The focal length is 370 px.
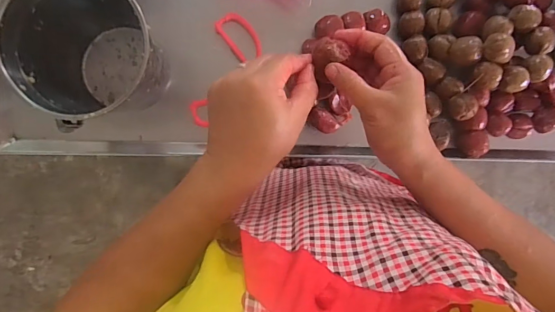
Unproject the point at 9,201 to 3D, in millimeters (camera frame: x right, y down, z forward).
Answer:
(-865, 147, 1231)

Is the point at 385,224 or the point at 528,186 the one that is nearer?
the point at 385,224

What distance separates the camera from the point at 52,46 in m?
0.396

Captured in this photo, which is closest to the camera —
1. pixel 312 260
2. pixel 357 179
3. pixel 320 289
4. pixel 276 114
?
pixel 320 289

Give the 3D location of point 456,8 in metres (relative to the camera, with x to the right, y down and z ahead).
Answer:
(0.244, -0.201, 0.481)

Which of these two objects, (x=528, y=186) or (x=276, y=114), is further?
(x=528, y=186)

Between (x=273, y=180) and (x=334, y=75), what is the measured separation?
6.09 inches

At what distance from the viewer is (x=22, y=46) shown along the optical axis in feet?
1.169

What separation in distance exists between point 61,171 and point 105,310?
111.2 centimetres

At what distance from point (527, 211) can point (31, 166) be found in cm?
170.6

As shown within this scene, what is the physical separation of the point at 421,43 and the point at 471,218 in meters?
0.246

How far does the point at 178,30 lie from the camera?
470 mm

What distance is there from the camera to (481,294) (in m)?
0.188

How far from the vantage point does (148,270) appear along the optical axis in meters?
0.291

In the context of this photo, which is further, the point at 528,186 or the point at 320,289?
the point at 528,186

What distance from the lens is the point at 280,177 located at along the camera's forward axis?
0.417m

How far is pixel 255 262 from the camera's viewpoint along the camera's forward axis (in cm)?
25.0

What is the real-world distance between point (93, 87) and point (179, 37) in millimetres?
123

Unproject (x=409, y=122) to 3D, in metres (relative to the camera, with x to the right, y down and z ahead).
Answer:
(0.108, -0.027, 0.292)

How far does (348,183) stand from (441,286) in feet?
0.611

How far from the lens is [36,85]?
1.188 feet

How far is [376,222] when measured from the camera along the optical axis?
0.289 m

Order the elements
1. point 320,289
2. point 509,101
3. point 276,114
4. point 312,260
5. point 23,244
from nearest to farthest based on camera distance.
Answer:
point 320,289 → point 312,260 → point 276,114 → point 509,101 → point 23,244
